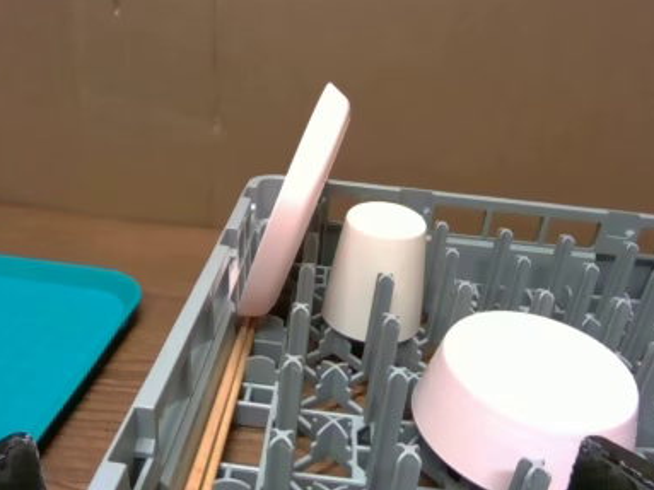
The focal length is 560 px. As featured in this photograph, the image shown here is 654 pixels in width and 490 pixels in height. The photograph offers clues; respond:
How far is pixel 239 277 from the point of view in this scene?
1.305 ft

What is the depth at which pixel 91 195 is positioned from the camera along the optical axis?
63.2 centimetres

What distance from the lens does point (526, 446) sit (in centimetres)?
25.4

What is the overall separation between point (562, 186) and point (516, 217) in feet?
0.337

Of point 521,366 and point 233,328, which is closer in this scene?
point 521,366

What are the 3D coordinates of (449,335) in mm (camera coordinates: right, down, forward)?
(68, 50, 309)

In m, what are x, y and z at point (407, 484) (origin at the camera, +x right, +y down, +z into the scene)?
(0.033, 0.098, 0.225)

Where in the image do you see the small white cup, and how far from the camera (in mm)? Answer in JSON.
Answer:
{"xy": [376, 265], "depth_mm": 378}

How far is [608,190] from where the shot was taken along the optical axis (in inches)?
23.49

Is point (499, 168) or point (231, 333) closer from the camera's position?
point (231, 333)

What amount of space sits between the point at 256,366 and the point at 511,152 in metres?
0.367

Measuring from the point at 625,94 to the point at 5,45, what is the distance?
24.81 inches

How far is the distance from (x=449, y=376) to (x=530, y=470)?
0.057 metres

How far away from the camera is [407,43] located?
546 millimetres

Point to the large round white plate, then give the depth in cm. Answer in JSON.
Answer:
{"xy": [301, 197], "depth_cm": 32.9}

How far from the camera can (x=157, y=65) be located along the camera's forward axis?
0.565 meters

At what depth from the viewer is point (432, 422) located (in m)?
0.287

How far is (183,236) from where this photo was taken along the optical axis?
2.015 feet

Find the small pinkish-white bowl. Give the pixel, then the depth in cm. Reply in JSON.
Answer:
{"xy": [523, 393], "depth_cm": 26.5}

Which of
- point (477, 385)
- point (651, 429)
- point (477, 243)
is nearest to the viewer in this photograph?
point (477, 385)
